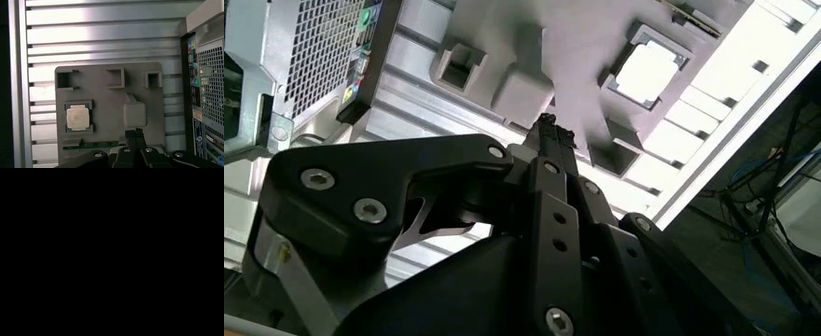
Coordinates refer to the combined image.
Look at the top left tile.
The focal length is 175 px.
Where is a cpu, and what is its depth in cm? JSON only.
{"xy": [78, 117], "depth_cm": 33.8}
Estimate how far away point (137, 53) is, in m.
0.37
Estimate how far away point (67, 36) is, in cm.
36.4
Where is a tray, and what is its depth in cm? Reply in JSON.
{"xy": [98, 78], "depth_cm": 35.6}
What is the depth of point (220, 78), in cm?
24.4
